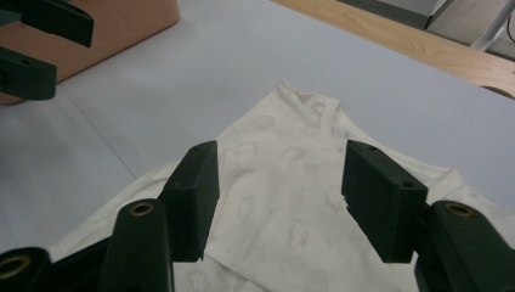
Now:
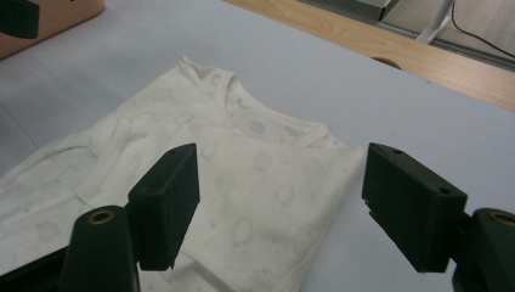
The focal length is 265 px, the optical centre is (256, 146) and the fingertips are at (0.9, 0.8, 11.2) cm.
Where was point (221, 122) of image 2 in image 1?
[336, 160]
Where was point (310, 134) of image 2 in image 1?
[443, 182]
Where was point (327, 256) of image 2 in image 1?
out of view
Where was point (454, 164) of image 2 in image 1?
out of view
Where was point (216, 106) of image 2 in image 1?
[325, 139]
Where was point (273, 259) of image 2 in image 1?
out of view
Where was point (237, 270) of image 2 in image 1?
out of view
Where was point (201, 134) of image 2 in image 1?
[316, 174]
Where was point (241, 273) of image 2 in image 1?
out of view
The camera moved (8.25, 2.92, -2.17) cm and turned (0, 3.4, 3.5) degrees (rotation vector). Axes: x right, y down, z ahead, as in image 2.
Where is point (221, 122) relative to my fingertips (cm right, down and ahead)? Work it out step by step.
Match in image 1: (336, 160)
Lens distortion: small
Without the rotation = (336, 160) rotated by (0, -3.4, -3.5) degrees = (320, 155)
Shift in x = 320 - 221 = 99 px
Pixels from centre = 320 - 256 = 64 px
Depth = (focal length * move right - pixels from centre * move ahead) / shift = (265 * 8.25 - 64 * (-2.17)) / 99 = (2186.25 - (-138.88)) / 99 = 2325.13 / 99 = 23.5 cm
Right of the camera = (x - centre x) * depth / focal length = (221 - 256) * 23.5 / 265 = -3.1 cm
Down from the camera = (y - centre y) * depth / focal length = (122 - 146) * 23.5 / 265 = -2.1 cm
Offset = (right, down, depth) - fingertips = (-3.1, -2.1, 23.5) - (0.9, 0.8, 11.2) = (-4.0, -2.9, 12.3) cm
Would closing now pinch that exact spot? no
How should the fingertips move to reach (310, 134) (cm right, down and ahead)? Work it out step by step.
Match in image 1: (443, 182)
Lens distortion: small
Without the rotation = (443, 182) rotated by (0, -3.4, -3.5) degrees = (422, 170)
Shift in x = 422 - 310 = 112 px
Pixels from centre = 422 - 256 = 166 px
Depth = (focal length * move right - pixels from centre * move ahead) / shift = (265 * 8.25 - 166 * (-2.17)) / 112 = (2186.25 - (-360.22)) / 112 = 2546.47 / 112 = 22.7 cm
Right of the camera = (x - centre x) * depth / focal length = (310 - 256) * 22.7 / 265 = 4.6 cm
Down from the camera = (y - centre y) * depth / focal length = (134 - 146) * 22.7 / 265 = -1.0 cm
Offset = (right, down, depth) - fingertips = (4.6, -1.0, 22.7) - (0.9, 0.8, 11.2) = (3.7, -1.8, 11.5) cm
Would closing now pinch that exact spot? no
